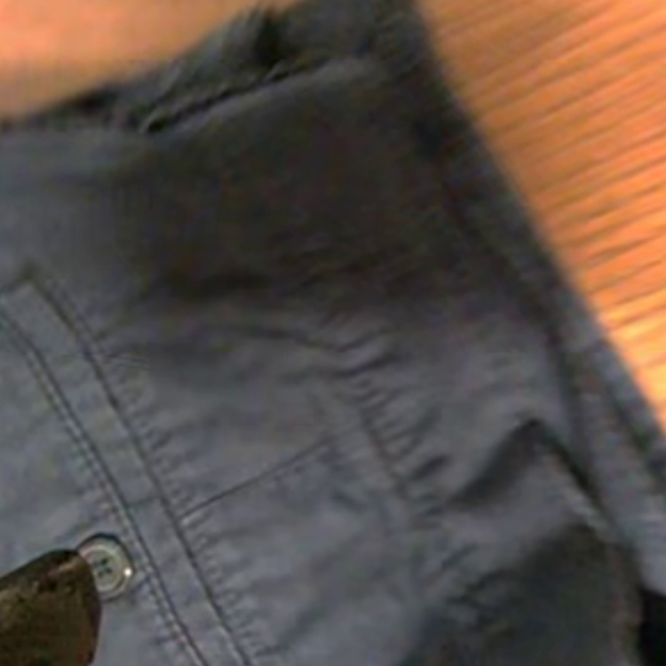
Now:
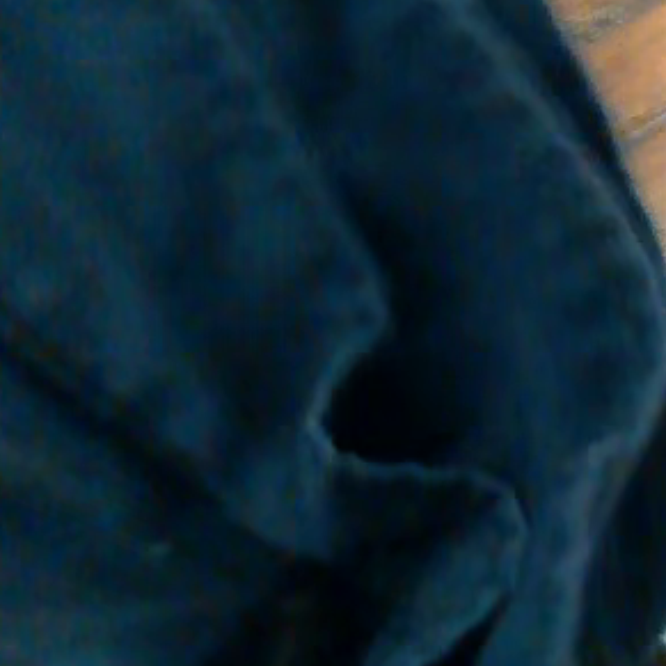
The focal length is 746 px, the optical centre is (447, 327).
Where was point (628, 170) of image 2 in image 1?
[653, 422]
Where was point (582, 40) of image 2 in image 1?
[641, 371]
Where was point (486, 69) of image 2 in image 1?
[606, 377]
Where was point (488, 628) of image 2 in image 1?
on the gripper
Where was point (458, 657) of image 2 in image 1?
on the gripper
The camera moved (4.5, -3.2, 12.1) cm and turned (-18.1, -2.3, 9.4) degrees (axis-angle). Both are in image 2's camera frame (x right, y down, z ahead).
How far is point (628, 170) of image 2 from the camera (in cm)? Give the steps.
Same point in image 1: (653, 422)
Lens distortion: small
Without the rotation = (653, 422) rotated by (18.1, 2.3, -9.4) degrees = (683, 146)
Parallax in x = 683 - 628 = 55 px
Pixels from centre = 683 - 447 = 236 px
Depth = (focal length * move right - pixels from centre * move ahead) / parallax = (746 * 4.5 - 236 * 12.1) / 55 = (3357 - 2855.6) / 55 = 501.4 / 55 = 9.1 cm
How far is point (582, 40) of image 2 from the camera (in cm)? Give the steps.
Same point in image 1: (641, 371)
Lens distortion: small
Without the rotation = (641, 371) rotated by (18.1, 2.3, -9.4) degrees = (667, 94)
Parallax in x = 667 - 582 = 85 px
Pixels from centre = 667 - 447 = 220 px
Depth = (focal length * move right - pixels from centre * move ahead) / parallax = (746 * 4.5 - 220 * 12.1) / 85 = (3357 - 2662) / 85 = 695 / 85 = 8.2 cm
